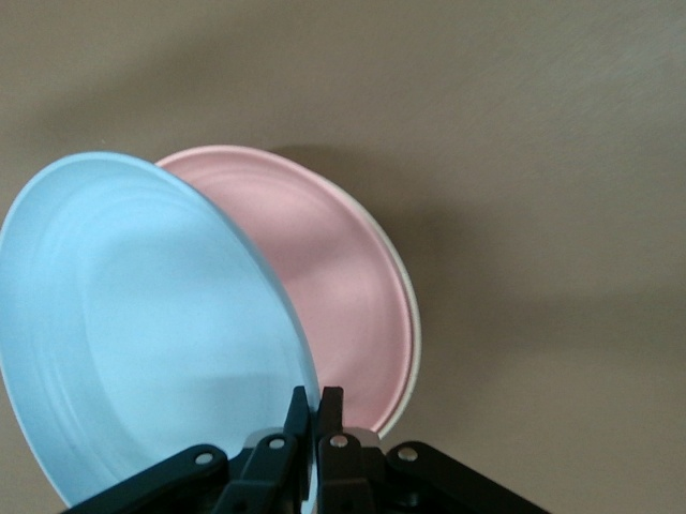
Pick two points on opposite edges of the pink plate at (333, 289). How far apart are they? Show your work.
True span ≈ 16.7 cm
Edges: (233, 146), (411, 394)
Apparent span = √((411 − 233)² + (394 − 146)²) = 305 px
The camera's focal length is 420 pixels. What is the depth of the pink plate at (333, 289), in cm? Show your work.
Depth = focal length × true span / apparent span = 420 × 16.7 / 305 = 23.0 cm
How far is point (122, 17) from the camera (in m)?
0.263
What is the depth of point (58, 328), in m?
0.201
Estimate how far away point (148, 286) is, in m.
0.188
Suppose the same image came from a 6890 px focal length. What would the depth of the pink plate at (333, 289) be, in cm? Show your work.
Depth = focal length × true span / apparent span = 6890 × 16.7 / 305 = 377.3 cm
